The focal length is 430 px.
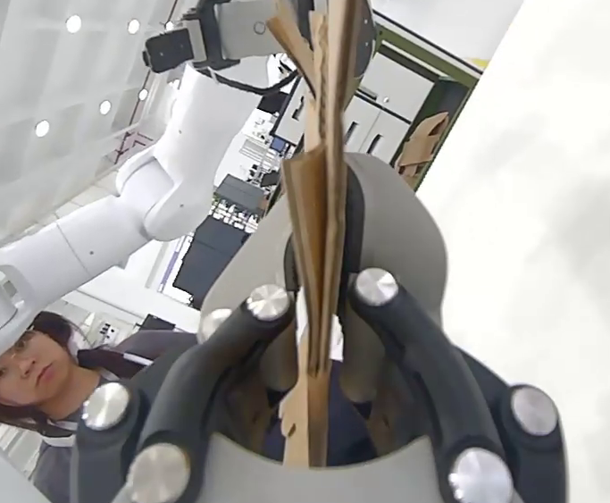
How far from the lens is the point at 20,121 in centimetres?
490.8

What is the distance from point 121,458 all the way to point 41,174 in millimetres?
6623

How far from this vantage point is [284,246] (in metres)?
0.106

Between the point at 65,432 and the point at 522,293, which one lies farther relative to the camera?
the point at 65,432

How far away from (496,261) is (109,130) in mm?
7137

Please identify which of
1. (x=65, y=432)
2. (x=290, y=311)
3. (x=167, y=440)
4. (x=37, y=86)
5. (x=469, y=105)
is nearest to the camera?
(x=167, y=440)

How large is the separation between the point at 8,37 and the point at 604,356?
559.0 cm

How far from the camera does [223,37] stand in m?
0.273

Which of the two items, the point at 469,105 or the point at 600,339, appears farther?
the point at 469,105

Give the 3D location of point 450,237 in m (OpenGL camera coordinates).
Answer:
(0.190, 0.019, -0.558)

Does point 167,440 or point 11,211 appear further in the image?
point 11,211

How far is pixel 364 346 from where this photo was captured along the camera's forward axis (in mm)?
87

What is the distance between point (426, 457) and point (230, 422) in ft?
0.109

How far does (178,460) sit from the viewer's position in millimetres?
64

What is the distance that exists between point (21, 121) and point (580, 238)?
6000mm

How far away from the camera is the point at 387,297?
83 mm

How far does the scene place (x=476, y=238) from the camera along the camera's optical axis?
494 mm

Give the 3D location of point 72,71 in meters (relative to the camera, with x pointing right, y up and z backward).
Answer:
(-2.972, 2.257, -5.239)

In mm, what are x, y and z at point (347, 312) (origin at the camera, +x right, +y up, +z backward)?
(8, -12, -90)

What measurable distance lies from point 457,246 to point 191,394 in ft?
1.658

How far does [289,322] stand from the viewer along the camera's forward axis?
87 millimetres

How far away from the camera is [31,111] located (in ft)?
16.397

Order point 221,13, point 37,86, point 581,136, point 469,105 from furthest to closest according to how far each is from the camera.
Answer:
point 37,86
point 469,105
point 581,136
point 221,13
